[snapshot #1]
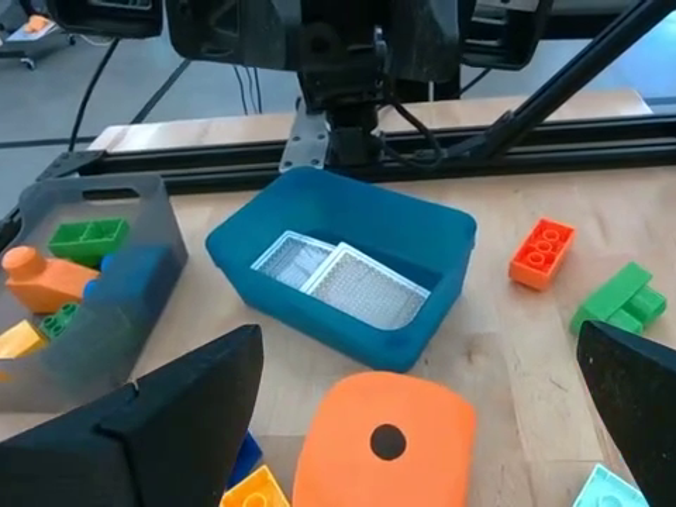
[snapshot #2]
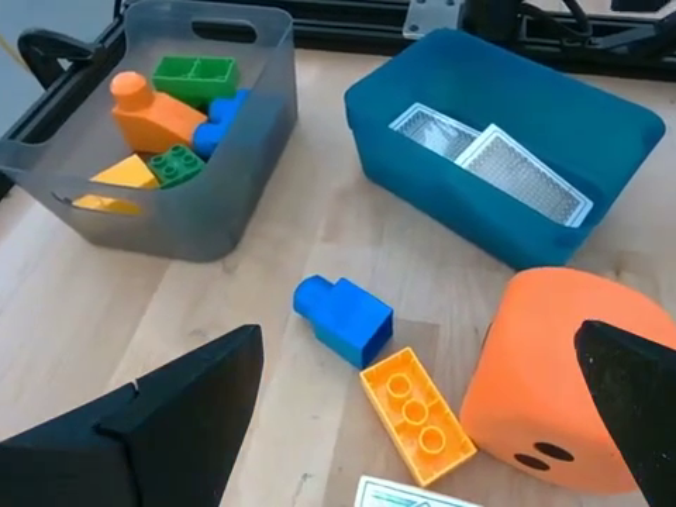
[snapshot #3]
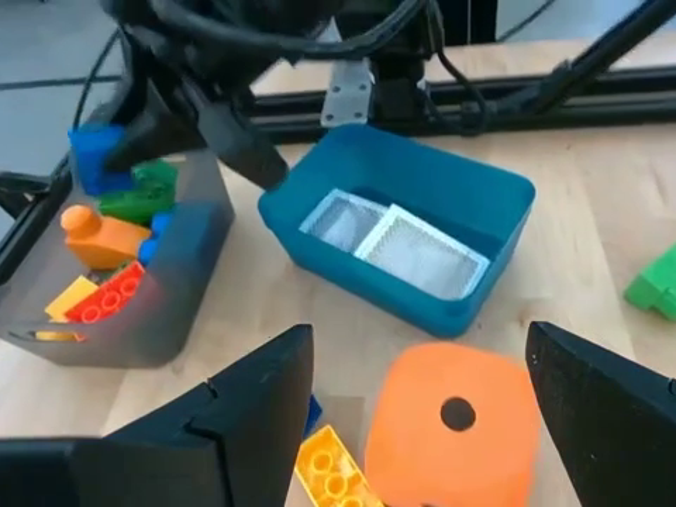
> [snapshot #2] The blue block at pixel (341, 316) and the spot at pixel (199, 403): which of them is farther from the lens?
The farther one is the blue block at pixel (341, 316).
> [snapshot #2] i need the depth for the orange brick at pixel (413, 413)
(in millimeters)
Depth: 237 mm.
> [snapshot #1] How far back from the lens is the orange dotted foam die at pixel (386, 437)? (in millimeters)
Roughly 215 mm from the viewpoint.
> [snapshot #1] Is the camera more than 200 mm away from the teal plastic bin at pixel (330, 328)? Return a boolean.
true
